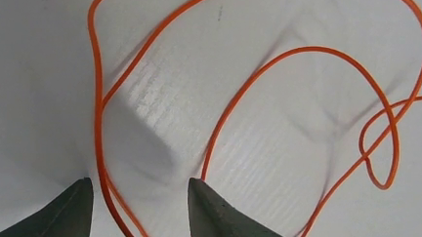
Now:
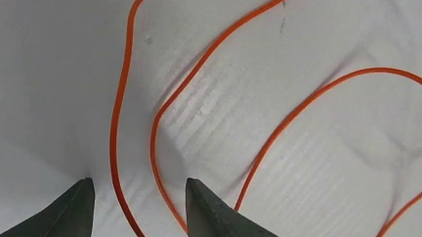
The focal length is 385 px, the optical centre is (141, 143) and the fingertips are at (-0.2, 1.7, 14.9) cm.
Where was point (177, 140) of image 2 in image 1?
[123, 131]
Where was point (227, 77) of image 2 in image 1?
[170, 64]
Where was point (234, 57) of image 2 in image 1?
[176, 45]
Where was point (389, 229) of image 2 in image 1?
[325, 204]
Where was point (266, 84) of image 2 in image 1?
[207, 70]
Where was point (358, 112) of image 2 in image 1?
[294, 90]
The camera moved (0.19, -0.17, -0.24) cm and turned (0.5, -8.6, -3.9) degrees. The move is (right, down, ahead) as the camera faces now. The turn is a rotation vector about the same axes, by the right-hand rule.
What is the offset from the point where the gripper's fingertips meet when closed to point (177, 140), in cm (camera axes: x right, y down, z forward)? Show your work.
Match in image 1: (123, 131)
Lens distortion: small
With the camera's turn undone = (123, 131) rotated by (-0.5, 8.6, 3.9) degrees = (182, 135)
Parallax in x = 182 - 177 = 5 px, too small to triangulate
Depth ≈ 15.0 cm
Right of the camera = (x - centre x) · depth / focal length = (177 - 141) · 15.0 / 385 = 1.4 cm
Down from the camera = (y - centre y) · depth / focal length = (140 - 143) · 15.0 / 385 = -0.1 cm
Offset = (right, down, depth) - fingertips = (1.4, -0.1, 15.0) - (-0.2, 1.7, 14.9) = (1.6, -1.8, 0.1) cm
If I closed now, would that point be between the fingertips? maybe
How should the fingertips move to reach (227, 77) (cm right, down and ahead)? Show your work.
Match in image 1: (170, 64)
Lens distortion: small
With the camera's turn undone = (170, 64) rotated by (-0.5, 8.6, 3.9) degrees = (234, 70)
Parallax in x = 234 - 227 = 7 px, too small to triangulate
Depth ≈ 14.3 cm
Right of the camera = (x - centre x) · depth / focal length = (227 - 141) · 14.3 / 385 = 3.2 cm
Down from the camera = (y - centre y) · depth / focal length = (77 - 143) · 14.3 / 385 = -2.5 cm
Offset = (right, down, depth) - fingertips = (3.2, -2.5, 14.3) - (-0.2, 1.7, 14.9) = (3.4, -4.2, -0.6) cm
If I closed now, would that point be between the fingertips? no
